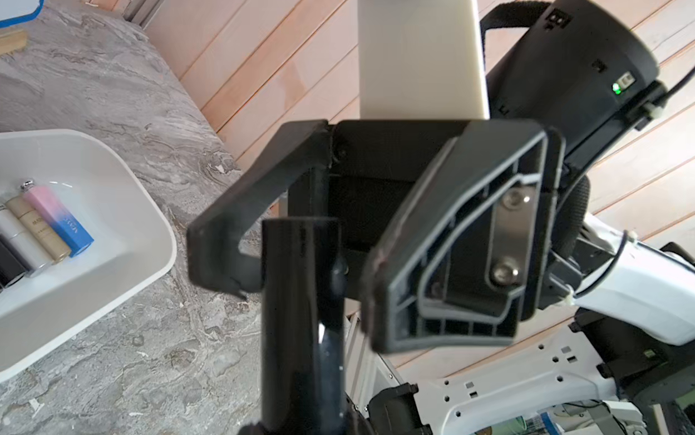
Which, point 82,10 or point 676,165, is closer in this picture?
point 82,10

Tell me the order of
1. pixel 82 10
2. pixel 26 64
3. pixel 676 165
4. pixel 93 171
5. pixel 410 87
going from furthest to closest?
1. pixel 676 165
2. pixel 82 10
3. pixel 26 64
4. pixel 93 171
5. pixel 410 87

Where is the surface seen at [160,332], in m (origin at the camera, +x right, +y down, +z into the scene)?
(-0.200, 0.115, 0.375)

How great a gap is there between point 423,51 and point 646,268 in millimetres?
265

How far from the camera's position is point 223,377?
414mm

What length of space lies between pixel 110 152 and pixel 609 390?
1.812 feet

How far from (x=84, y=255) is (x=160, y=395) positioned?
0.15m

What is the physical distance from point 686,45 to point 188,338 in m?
0.78

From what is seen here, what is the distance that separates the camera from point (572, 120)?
0.18 m

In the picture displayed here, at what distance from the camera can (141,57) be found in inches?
24.66

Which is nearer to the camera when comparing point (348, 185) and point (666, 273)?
point (348, 185)

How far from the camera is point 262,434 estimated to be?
0.261ft

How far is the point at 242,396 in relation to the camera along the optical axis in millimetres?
423

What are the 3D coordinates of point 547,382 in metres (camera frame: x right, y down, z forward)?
(0.209, 0.164, 0.423)

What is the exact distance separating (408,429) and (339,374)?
1.405 feet

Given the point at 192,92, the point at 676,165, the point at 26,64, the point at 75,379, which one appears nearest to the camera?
the point at 75,379

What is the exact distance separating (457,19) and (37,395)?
1.162 ft

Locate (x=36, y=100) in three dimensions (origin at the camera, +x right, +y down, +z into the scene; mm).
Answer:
(-358, -126, 392)

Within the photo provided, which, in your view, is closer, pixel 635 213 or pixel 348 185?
pixel 348 185

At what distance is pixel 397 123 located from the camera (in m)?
0.14

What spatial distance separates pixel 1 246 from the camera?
26.7 cm

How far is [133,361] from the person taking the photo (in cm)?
33.5

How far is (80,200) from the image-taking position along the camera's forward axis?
1.206ft
